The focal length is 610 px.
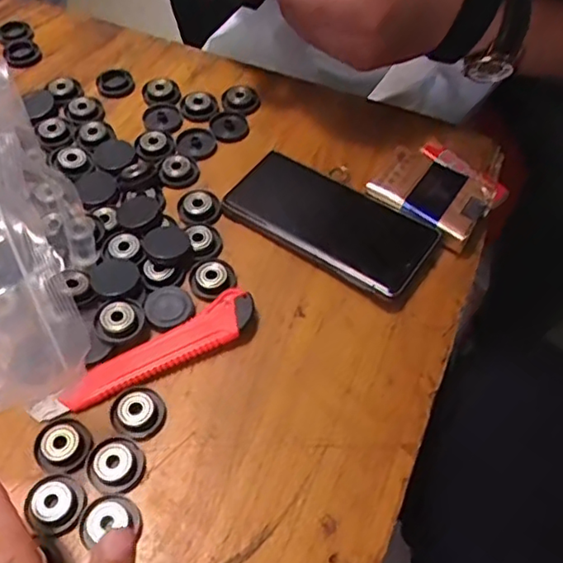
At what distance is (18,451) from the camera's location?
37.2 centimetres

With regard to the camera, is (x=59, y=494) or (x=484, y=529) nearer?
(x=59, y=494)

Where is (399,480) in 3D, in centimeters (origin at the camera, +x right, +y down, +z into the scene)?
(7.2, 12.2, 36.7)

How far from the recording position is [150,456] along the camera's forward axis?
1.219 feet

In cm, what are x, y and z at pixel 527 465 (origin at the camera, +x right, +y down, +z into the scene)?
(17.4, 13.0, 42.3)

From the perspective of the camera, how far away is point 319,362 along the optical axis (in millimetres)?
410

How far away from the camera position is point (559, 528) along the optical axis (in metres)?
0.424

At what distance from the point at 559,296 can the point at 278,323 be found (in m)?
0.901

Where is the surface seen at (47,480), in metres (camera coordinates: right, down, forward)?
(-0.136, 0.115, 0.352)

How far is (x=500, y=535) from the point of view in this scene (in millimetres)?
454

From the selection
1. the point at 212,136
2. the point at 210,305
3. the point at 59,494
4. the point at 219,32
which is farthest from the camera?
the point at 219,32

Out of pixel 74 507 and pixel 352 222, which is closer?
pixel 74 507

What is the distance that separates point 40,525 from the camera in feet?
1.127

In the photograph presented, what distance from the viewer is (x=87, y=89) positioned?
0.571m

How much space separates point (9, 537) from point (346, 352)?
0.228 m

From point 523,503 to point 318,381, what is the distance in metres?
0.182

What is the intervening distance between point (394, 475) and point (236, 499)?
97 millimetres

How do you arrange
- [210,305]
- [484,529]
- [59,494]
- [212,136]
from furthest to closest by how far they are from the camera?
[212,136], [484,529], [210,305], [59,494]

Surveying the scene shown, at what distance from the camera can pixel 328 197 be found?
490mm

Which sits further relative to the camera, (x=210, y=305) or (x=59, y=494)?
(x=210, y=305)

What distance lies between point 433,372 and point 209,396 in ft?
0.496

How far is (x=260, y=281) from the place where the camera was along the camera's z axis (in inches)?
17.61

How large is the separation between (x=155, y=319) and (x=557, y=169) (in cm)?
61.4
